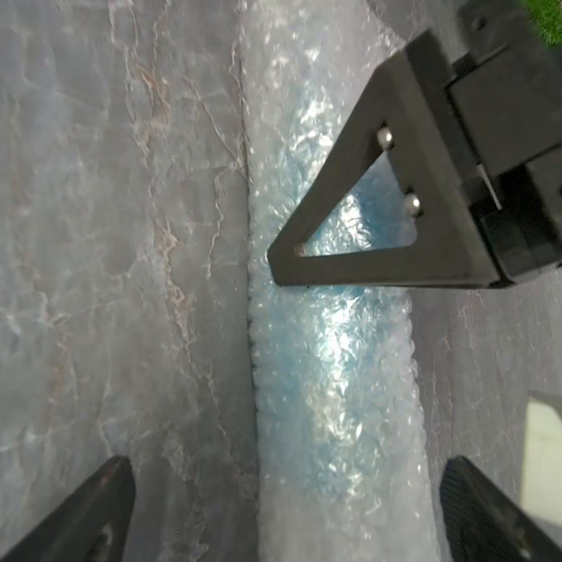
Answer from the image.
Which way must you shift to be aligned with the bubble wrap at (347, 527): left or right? right
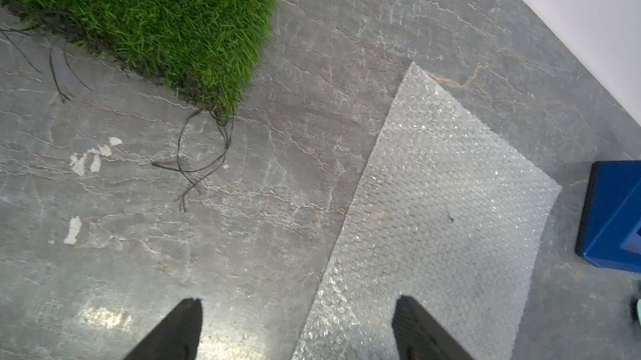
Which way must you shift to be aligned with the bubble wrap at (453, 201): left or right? right
